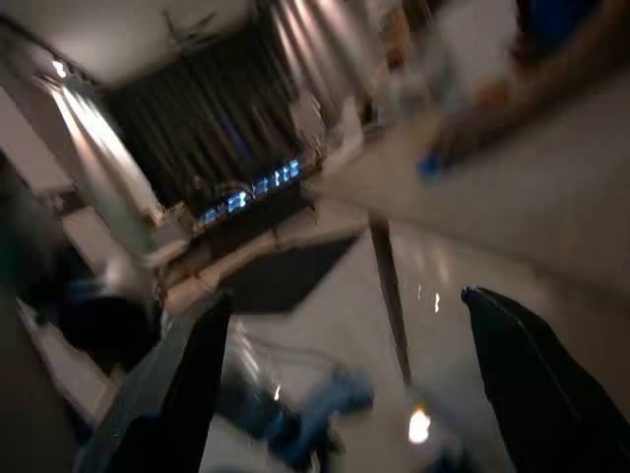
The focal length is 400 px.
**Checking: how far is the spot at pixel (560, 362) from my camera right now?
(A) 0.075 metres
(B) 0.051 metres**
(A) 0.075 metres

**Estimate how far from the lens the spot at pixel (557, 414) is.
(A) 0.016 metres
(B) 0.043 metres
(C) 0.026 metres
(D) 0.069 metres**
(D) 0.069 metres

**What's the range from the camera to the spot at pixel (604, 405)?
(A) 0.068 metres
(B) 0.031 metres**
(A) 0.068 metres

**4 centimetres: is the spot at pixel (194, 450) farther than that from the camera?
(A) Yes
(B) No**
(A) Yes

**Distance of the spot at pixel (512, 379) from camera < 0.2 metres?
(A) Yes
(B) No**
(A) Yes

